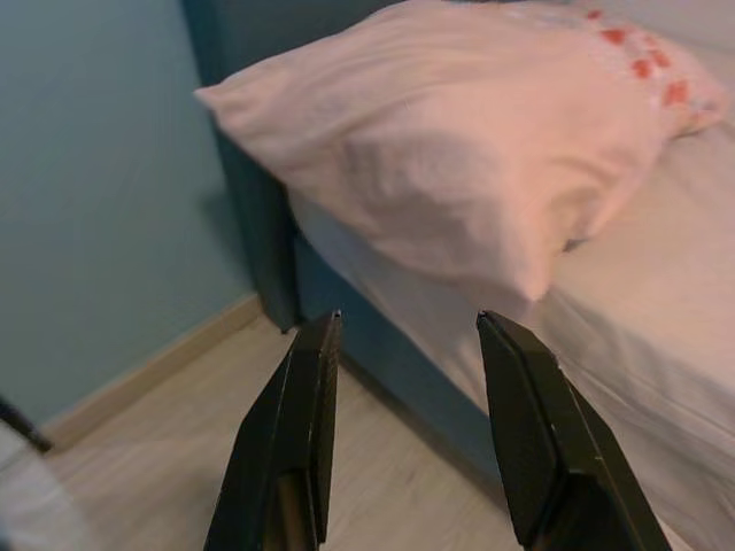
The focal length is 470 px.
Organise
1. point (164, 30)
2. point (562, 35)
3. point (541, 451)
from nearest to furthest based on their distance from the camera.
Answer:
point (541, 451)
point (562, 35)
point (164, 30)

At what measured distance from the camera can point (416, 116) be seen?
1.133 ft

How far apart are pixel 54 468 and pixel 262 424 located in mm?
892

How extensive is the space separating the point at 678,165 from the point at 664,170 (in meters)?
0.02

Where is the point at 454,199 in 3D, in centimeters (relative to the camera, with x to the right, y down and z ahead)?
(6.1, -5.1, 33.7)

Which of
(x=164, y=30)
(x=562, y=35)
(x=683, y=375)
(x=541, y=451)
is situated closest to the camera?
(x=541, y=451)

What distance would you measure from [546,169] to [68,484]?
839 millimetres

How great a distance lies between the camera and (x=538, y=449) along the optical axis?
74 millimetres

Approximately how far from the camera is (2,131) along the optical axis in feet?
1.60

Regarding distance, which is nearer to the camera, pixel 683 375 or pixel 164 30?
pixel 683 375

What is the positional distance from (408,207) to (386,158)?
0.136 feet

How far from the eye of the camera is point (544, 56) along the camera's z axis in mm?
384

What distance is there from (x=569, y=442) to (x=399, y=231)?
0.33m

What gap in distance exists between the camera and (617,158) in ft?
1.27

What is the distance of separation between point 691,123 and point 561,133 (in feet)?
1.07

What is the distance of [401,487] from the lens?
28.38 inches

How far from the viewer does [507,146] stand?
0.33 meters

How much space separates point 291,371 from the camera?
0.273 ft

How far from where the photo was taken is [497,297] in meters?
0.35

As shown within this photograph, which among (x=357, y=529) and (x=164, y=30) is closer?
(x=164, y=30)

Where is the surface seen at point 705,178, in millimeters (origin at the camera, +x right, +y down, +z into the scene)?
(365, -99, 504)

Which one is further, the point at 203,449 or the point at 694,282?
the point at 203,449

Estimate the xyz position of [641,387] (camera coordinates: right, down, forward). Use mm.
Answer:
(208, 90, 354)
